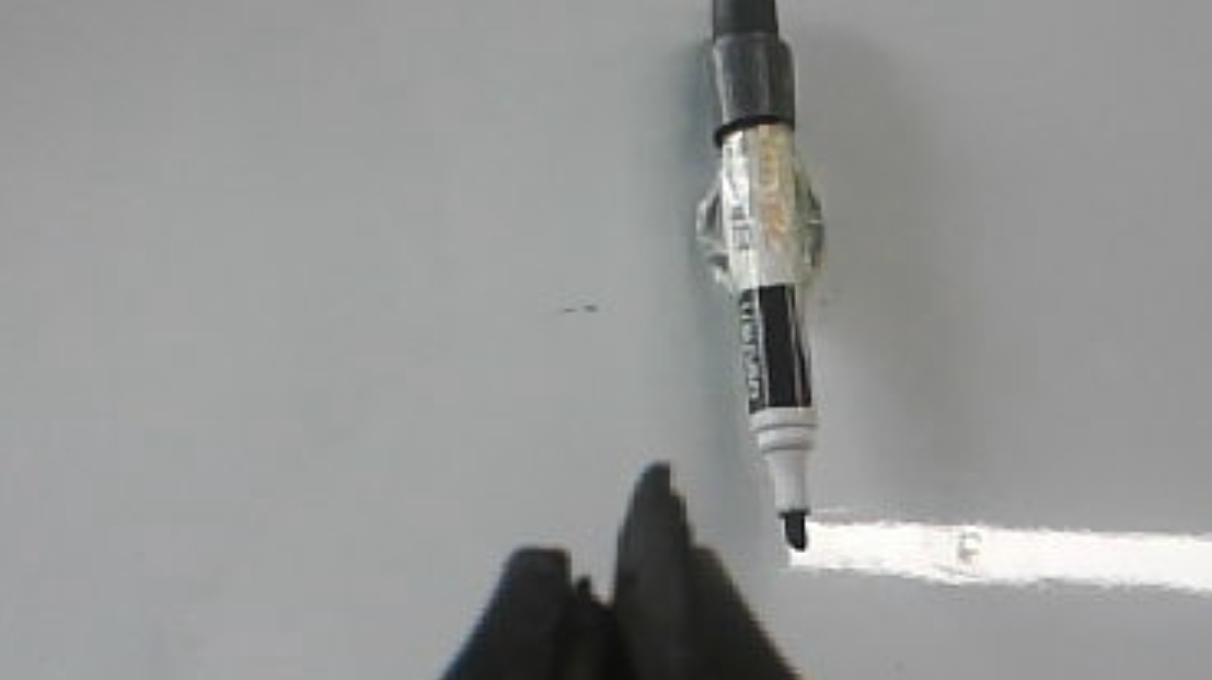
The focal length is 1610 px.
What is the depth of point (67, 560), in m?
0.378
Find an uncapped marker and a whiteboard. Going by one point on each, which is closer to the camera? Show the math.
Uncapped marker: pixel (757, 254), depth ≈ 36.3 cm
Whiteboard: pixel (162, 172), depth ≈ 40.0 cm
Comparison: 36.3 < 40.0
Closer to the camera: uncapped marker
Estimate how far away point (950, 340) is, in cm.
38.2
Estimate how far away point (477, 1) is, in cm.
40.8
